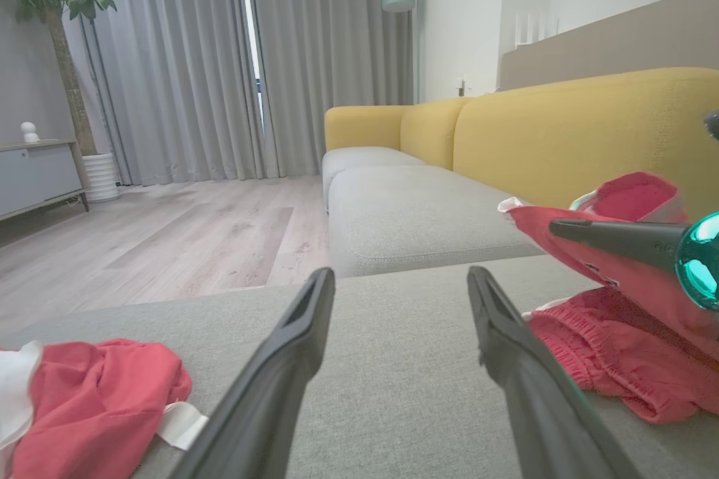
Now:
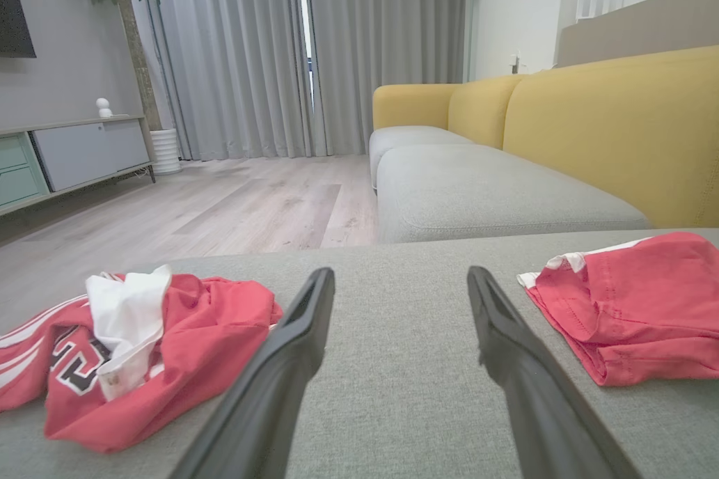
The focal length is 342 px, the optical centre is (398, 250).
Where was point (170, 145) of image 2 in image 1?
[106, 170]
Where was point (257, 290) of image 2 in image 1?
[161, 357]
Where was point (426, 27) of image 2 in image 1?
[375, 50]
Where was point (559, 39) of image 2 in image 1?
[501, 64]
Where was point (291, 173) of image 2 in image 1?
[241, 197]
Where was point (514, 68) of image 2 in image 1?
[461, 91]
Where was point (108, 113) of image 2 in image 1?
[34, 137]
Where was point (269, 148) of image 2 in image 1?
[217, 171]
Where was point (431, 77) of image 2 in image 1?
[383, 99]
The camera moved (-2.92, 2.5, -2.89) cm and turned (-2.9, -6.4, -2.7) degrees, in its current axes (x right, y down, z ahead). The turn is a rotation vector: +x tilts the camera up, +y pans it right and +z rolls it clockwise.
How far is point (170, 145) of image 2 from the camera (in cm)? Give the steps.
In image 1: (106, 170)
Lens distortion: too large to triangulate
Depth by eye ≈ 278.4 cm
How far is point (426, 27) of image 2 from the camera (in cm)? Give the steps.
In image 1: (375, 50)
Lens distortion: small
Without the rotation = (375, 50) rotated by (2.9, 6.4, 2.7) degrees = (423, 26)
Shift in x = 423 - 426 = -3 px, too small to triangulate
Depth by eye ≈ 322.5 cm
